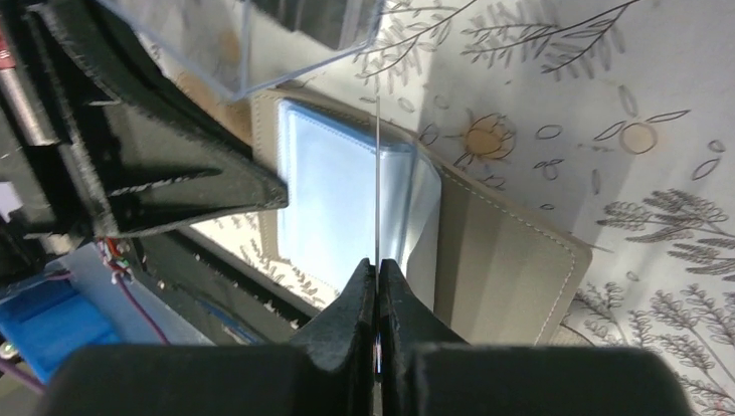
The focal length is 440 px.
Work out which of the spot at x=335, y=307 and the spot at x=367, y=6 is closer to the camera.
The spot at x=335, y=307

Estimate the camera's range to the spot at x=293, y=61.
Around 7.7 in

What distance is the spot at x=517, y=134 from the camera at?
Around 5.8 in

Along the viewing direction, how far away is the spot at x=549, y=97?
Around 5.3 in

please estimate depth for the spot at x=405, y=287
Around 4.4 in

